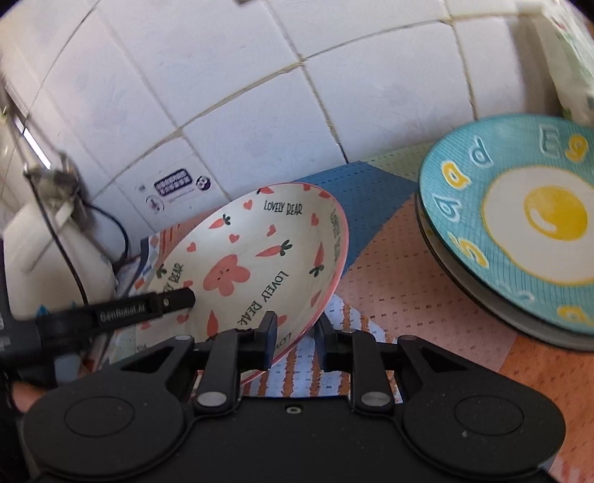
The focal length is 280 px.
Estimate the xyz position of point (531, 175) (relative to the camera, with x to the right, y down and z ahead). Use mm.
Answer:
(158, -55, 133)

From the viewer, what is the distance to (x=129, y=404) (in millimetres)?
48

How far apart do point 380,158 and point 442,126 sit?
80mm

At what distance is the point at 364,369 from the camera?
0.232 feet

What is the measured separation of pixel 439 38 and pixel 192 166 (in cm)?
29.6

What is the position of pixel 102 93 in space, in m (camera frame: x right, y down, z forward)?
(-0.222, -0.183, 0.211)

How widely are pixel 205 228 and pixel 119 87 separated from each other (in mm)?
197

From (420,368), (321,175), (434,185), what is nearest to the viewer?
(420,368)

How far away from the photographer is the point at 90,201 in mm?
320

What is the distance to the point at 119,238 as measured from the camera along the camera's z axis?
1.224 ft

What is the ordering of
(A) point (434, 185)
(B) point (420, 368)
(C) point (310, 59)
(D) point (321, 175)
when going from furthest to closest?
1. (D) point (321, 175)
2. (C) point (310, 59)
3. (A) point (434, 185)
4. (B) point (420, 368)

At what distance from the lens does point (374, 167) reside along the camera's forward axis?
248mm

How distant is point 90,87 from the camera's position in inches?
7.97

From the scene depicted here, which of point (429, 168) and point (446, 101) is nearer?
point (429, 168)

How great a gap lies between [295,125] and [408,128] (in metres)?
0.115

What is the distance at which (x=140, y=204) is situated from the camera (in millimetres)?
327

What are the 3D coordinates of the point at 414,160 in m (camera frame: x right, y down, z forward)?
(0.108, -0.090, 0.233)

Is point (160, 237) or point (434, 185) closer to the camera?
point (434, 185)

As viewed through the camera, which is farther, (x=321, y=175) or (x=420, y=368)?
(x=321, y=175)

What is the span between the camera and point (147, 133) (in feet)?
0.839

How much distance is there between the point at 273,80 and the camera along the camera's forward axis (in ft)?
0.724

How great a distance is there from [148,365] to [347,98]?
26.0cm

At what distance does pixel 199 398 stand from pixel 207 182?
0.290 m
